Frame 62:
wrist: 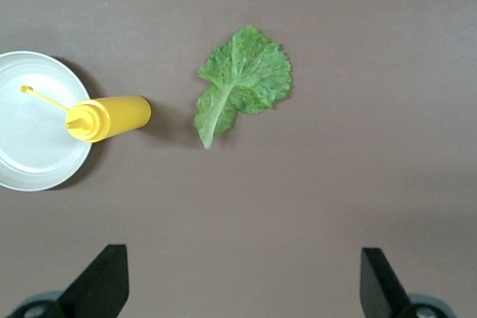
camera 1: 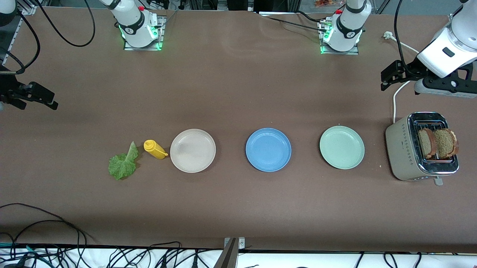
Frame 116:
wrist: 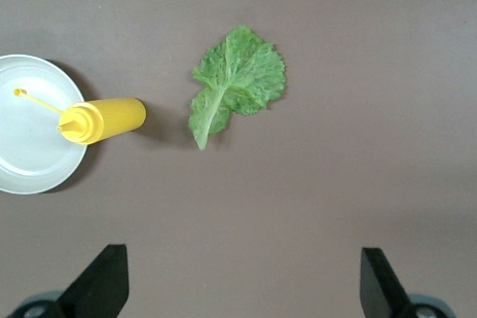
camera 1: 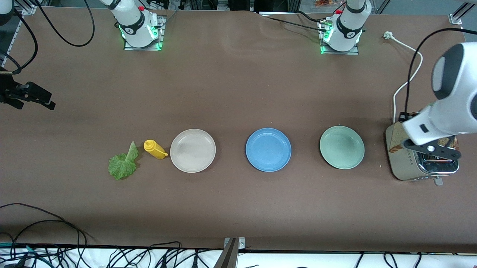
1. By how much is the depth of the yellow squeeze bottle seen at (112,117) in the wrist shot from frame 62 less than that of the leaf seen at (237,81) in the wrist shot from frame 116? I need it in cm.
9.6cm
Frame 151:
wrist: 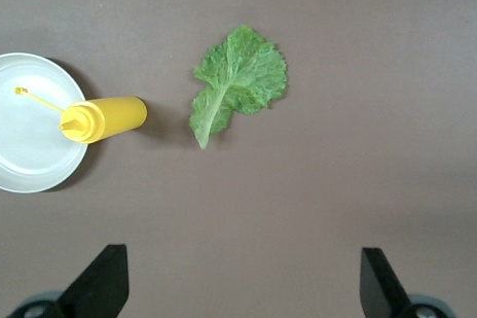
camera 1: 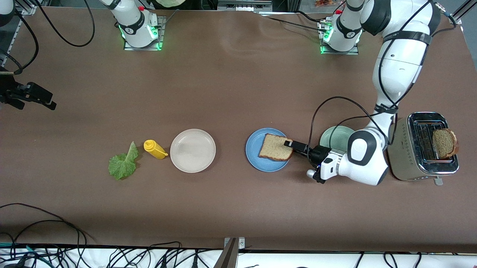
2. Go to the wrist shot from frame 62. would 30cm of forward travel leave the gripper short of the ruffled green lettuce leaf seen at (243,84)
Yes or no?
Yes
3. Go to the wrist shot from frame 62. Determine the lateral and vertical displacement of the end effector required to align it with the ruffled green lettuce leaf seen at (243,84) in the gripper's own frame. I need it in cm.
Left: 2.8cm, up: 5.3cm
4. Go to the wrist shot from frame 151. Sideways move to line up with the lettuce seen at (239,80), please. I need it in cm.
Left: 3.3cm
